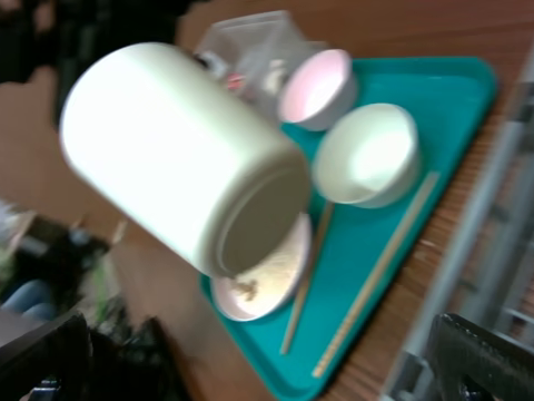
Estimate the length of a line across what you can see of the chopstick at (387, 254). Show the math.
Physical size ≈ 23.8 cm
Opposite edges: (316, 377), (436, 172)
Size in the image = sqrt((436 - 316)^2 + (377 - 172)^2) = 238 px
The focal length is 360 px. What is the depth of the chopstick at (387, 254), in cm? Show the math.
Distance = focal length * physical size / size in the image = 360 * 23.8 / 238 = 36.0 cm
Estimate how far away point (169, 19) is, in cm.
23.4
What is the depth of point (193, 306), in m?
0.582
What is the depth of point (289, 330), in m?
0.412
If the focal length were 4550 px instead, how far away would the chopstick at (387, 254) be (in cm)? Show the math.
Distance = focal length * physical size / size in the image = 4550 * 23.8 / 238 = 455.0 cm
